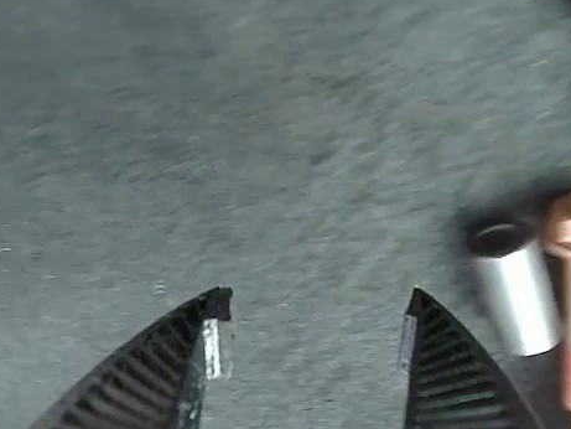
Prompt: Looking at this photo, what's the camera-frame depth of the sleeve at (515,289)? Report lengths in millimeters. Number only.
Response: 170

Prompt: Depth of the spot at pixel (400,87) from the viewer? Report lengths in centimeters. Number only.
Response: 14.9

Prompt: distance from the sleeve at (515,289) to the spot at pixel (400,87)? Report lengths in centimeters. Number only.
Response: 7.0

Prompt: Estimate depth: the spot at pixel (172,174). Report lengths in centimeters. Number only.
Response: 16.1

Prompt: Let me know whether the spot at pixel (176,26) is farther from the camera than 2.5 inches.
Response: Yes.

